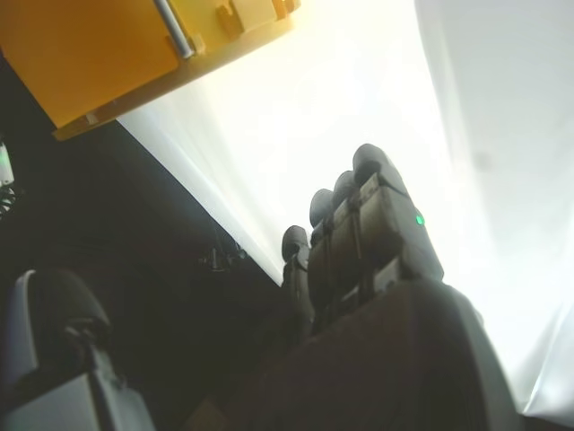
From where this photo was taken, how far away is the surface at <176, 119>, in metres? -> 0.471m
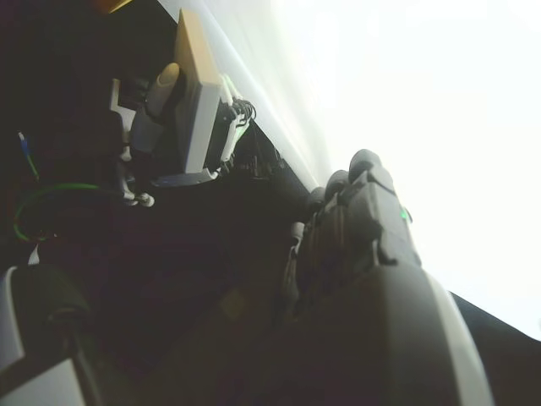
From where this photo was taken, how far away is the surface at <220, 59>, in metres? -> 0.447m
